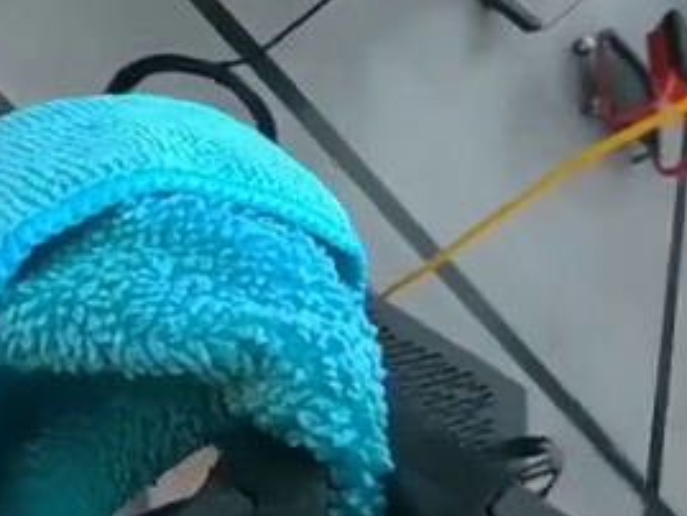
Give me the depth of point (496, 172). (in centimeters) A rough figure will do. 233 cm
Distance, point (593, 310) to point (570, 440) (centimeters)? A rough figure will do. 46 cm
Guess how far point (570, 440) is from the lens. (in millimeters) 2208 mm
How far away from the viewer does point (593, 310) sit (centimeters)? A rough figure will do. 251 cm
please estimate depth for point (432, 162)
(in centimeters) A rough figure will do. 211 cm
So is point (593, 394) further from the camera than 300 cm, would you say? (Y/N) N
